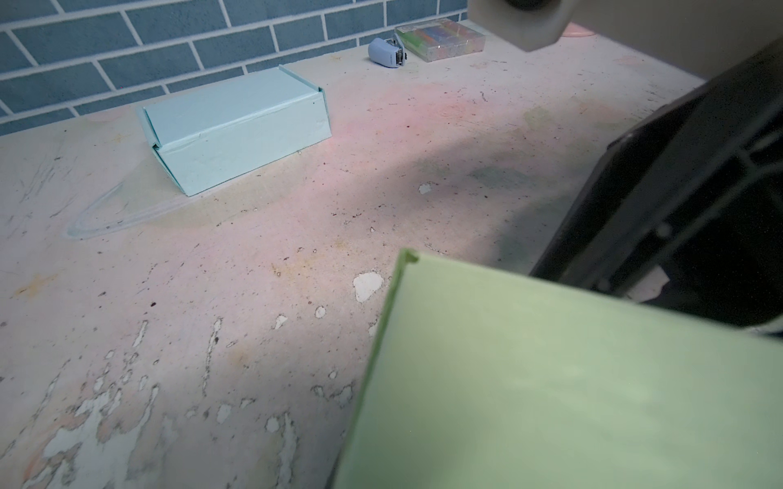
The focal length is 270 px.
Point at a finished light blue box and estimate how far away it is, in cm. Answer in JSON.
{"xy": [221, 129], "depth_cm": 23.3}
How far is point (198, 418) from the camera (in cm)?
13.1
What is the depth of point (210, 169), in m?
0.24
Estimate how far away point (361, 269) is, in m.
0.18
